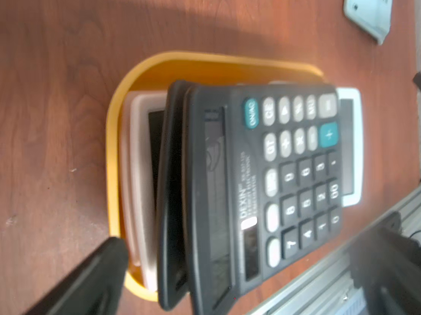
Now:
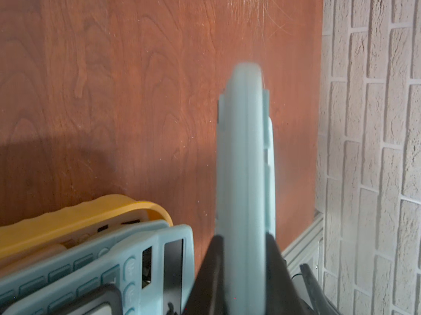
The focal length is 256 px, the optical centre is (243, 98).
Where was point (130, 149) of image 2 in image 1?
[282, 48]
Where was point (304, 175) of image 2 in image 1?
[407, 131]
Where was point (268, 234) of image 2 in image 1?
moved
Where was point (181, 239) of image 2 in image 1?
[351, 99]
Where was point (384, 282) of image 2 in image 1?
out of view
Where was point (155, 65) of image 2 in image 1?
out of view
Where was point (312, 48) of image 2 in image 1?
[405, 2]
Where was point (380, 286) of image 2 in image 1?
out of view
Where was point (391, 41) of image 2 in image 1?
out of view
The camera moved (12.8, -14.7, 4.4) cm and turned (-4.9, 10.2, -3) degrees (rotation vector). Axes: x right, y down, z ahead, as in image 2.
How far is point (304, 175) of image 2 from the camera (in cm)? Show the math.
In image 1: (407, 131)
Lens distortion: small, but non-square pixels can throw off triangulation
Depth ≈ 65.6 cm
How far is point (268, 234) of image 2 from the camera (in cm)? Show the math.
In image 1: it moved, so can't triangulate
Depth ≈ 7.7 cm
